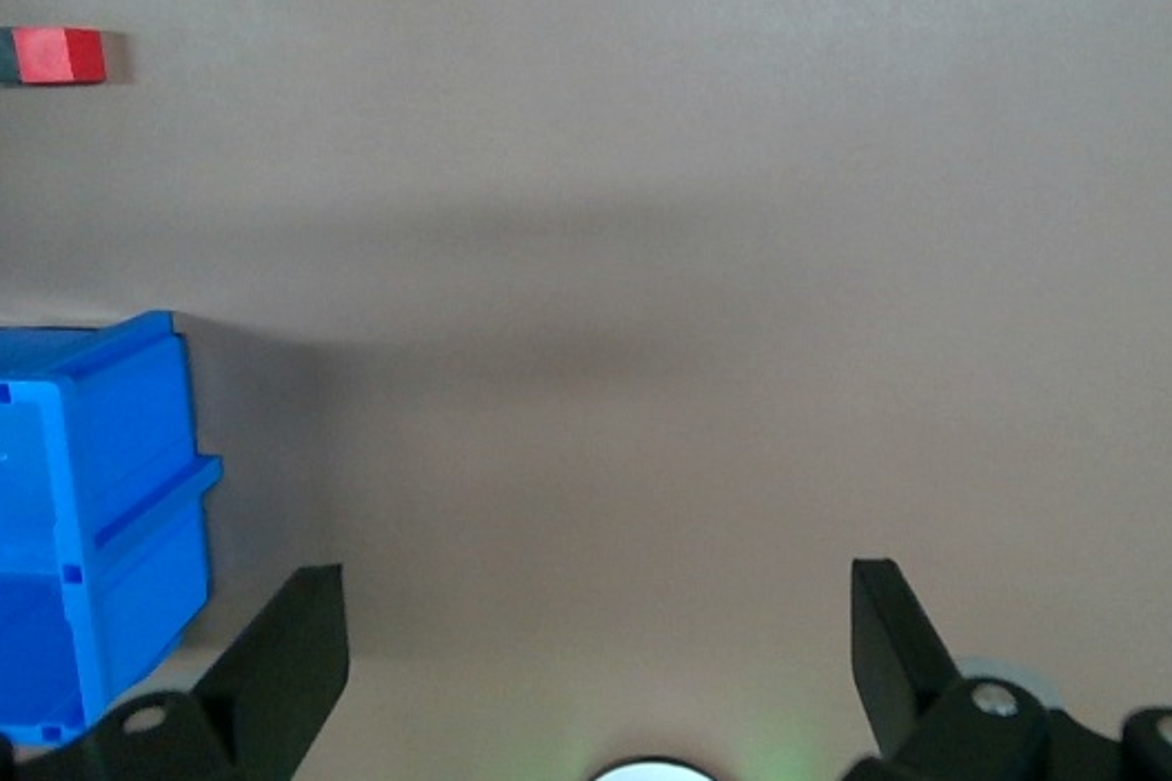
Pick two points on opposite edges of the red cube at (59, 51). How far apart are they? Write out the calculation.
True size: about 3.6 cm
Opposite edges: (59, 27), (59, 83)
Size in pixels = 83 - 27 = 56 px
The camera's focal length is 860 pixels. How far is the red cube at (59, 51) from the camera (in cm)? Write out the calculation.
Distance = focal length * true size / size in pixels = 860 * 3.6 / 56 = 55.3 cm
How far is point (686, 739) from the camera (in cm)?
68.0
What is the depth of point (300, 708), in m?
0.130
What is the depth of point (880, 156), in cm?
57.0
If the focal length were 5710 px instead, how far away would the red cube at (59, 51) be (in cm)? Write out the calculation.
Distance = focal length * true size / size in pixels = 5710 * 3.6 / 56 = 367.1 cm
